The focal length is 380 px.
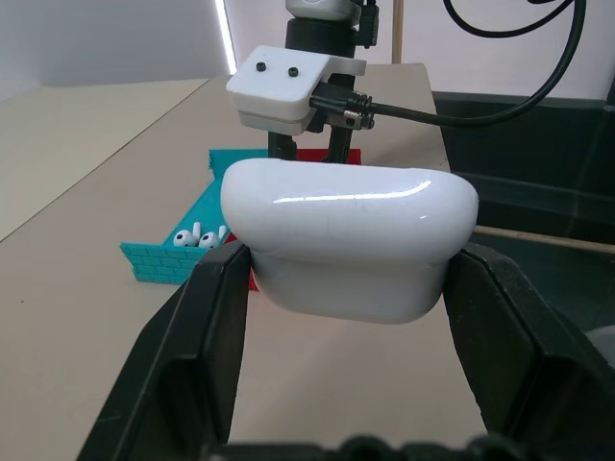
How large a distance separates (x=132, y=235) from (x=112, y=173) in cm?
14.4

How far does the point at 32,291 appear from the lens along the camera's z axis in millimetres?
266

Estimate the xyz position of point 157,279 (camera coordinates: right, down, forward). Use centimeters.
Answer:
(-10.2, 3.2, 25.6)

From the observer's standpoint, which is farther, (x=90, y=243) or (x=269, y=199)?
(x=90, y=243)

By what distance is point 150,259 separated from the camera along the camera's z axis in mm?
246

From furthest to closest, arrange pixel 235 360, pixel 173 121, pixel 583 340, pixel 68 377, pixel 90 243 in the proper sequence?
pixel 173 121 → pixel 90 243 → pixel 68 377 → pixel 235 360 → pixel 583 340

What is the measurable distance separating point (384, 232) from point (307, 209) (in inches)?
0.66

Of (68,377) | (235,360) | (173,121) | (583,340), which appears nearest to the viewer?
(583,340)

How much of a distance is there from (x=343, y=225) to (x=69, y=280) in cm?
26.5

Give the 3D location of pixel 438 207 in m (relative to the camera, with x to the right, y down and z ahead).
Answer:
(0.026, -0.005, 0.074)

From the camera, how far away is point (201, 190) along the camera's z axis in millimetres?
356

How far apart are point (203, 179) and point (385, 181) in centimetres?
32.0

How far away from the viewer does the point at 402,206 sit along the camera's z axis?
2.98 inches

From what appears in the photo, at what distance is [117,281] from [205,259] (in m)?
0.210

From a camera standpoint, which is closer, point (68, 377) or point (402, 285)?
point (402, 285)

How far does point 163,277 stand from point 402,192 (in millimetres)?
214

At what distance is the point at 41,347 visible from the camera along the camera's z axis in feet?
0.735

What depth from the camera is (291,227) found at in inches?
3.16

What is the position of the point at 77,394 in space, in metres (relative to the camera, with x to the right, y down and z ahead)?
(-0.120, 0.086, 0.196)

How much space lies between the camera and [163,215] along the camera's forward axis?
1.072 ft

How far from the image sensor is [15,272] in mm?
287

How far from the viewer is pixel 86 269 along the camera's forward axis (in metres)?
0.279
